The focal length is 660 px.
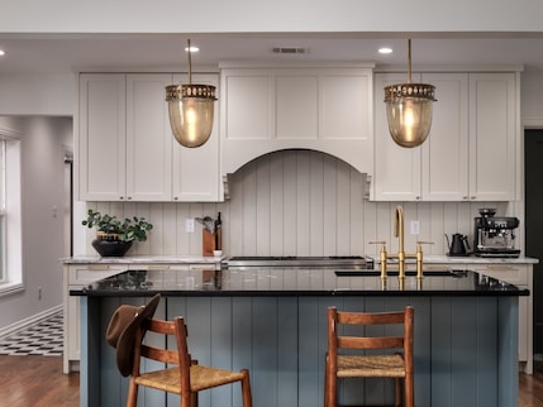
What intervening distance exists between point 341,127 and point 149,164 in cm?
163

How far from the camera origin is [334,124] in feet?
17.6

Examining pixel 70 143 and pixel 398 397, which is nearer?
pixel 398 397

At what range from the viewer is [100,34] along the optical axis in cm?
336

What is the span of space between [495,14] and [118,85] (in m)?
3.35

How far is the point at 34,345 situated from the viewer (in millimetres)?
6277

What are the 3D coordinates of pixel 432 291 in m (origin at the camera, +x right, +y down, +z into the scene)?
(0.74, 0.41, 2.99)

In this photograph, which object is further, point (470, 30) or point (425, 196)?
point (425, 196)

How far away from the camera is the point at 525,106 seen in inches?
222

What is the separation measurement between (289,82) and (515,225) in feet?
7.17

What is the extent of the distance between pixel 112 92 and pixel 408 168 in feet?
8.41

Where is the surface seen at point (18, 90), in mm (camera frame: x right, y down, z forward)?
(-2217, -993, 5884)

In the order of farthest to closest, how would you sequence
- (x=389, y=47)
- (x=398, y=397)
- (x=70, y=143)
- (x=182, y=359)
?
(x=70, y=143) → (x=389, y=47) → (x=398, y=397) → (x=182, y=359)

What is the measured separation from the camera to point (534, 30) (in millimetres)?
3244

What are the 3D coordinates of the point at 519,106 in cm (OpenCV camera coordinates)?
(208, -81, 542)

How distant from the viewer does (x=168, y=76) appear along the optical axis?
18.3 feet

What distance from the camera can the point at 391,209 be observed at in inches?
227

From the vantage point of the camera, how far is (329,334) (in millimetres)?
2800

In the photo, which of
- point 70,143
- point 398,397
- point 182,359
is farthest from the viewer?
point 70,143

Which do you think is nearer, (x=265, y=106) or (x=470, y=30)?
(x=470, y=30)

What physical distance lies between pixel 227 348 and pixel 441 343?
3.60 ft

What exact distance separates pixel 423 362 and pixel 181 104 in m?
1.79

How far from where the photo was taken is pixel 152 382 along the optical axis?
2.79 meters
